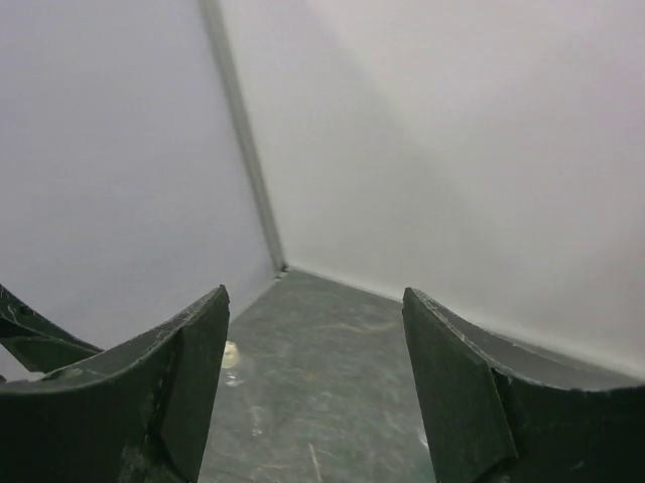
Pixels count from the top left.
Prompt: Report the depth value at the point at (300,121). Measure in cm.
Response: 82.9 centimetres.

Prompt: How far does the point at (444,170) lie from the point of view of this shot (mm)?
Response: 692 millimetres.

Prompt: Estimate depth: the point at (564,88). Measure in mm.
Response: 526 millimetres.

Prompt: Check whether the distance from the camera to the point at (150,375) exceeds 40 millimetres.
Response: Yes.

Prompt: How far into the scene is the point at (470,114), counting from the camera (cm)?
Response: 61.8 centimetres.

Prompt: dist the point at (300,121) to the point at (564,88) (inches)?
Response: 18.9 inches.

